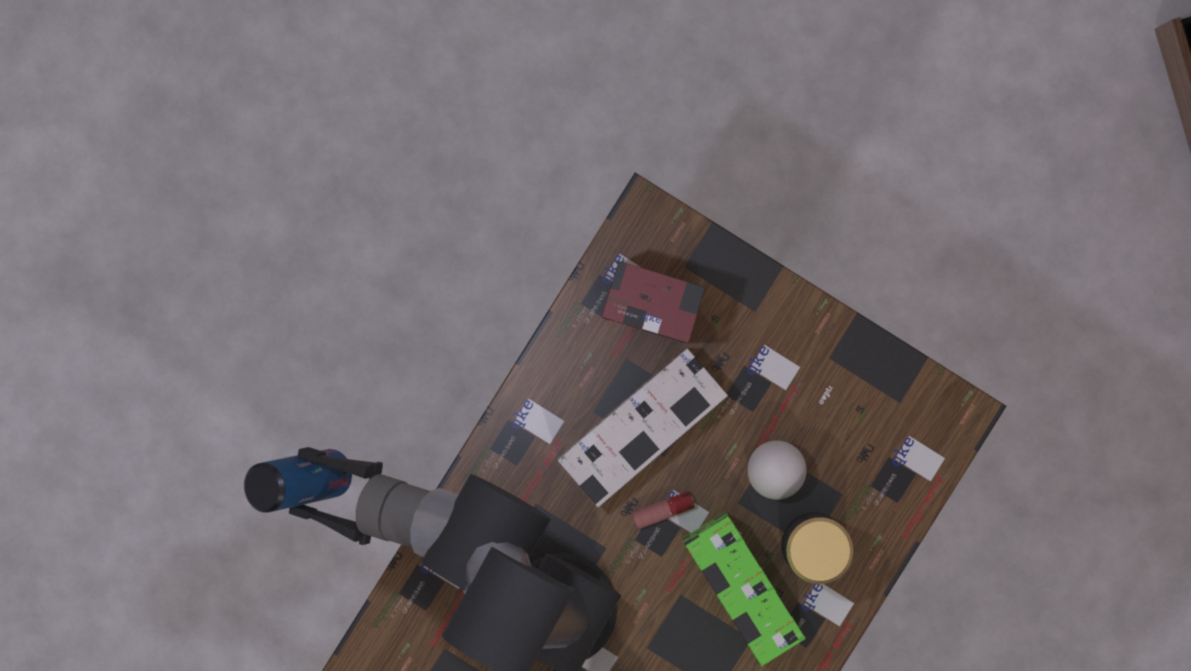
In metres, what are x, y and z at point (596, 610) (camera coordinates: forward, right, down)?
(3.462, 0.001, 0.302)

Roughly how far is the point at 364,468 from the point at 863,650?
4.300ft

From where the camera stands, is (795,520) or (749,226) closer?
(795,520)

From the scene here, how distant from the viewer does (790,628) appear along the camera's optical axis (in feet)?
11.502

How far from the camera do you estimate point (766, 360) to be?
3.594 meters

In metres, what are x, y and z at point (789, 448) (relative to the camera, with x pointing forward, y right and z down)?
(3.543, 0.218, 0.127)

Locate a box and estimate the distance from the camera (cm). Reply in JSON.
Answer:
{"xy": [653, 302], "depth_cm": 342.8}

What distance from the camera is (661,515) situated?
3574mm

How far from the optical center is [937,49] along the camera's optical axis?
14.469 ft

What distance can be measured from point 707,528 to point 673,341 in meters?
0.225

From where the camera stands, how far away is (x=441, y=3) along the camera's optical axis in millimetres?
4410

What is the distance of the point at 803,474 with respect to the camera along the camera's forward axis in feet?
11.633

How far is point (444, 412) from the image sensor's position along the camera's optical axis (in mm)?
4411

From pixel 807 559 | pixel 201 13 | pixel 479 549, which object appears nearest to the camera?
pixel 479 549

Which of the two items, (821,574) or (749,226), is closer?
(821,574)

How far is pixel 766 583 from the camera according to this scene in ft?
11.502

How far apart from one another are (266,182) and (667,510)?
108.0cm

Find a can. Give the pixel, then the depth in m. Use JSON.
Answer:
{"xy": [817, 547], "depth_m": 3.484}

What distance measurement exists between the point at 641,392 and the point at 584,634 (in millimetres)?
279
